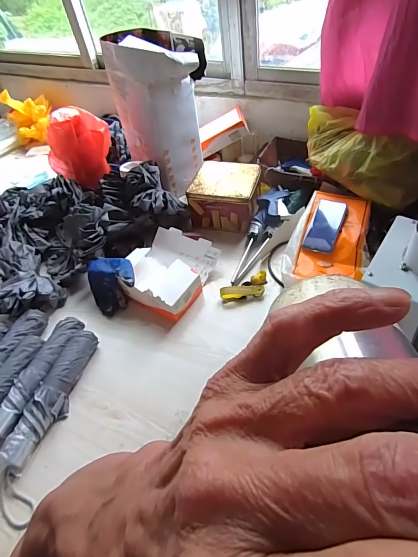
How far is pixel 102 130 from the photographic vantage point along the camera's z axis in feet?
3.341

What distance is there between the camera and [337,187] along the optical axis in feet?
3.022

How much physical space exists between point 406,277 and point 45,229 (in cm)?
94.8

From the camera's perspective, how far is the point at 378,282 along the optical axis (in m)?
0.519

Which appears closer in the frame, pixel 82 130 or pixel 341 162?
pixel 341 162

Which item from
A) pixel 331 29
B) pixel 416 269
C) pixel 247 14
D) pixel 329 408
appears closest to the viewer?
pixel 329 408

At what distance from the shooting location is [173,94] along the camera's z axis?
89.2 cm

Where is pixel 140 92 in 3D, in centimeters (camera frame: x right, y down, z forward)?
(-18.9, -52.1, 89.7)

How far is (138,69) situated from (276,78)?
0.467 meters

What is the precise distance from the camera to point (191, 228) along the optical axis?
102.8 cm

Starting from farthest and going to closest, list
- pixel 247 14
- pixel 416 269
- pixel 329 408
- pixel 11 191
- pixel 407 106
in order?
pixel 11 191, pixel 247 14, pixel 407 106, pixel 416 269, pixel 329 408

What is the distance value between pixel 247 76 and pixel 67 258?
32.57 inches

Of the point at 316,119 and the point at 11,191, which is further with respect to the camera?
the point at 11,191

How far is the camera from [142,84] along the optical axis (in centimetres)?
86.8

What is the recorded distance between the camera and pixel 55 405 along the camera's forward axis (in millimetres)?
700

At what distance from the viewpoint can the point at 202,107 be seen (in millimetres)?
1219

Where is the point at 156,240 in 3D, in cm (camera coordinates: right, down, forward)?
(-14.3, -11.4, 95.8)

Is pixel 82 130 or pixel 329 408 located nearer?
pixel 329 408

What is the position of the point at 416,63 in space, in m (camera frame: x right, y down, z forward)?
(0.450, -0.468, 0.641)

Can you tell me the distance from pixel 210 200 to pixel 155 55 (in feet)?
1.285

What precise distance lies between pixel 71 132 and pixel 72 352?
0.647 meters

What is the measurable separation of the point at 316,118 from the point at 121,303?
75.9 centimetres

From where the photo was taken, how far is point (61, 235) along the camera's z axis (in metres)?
0.982
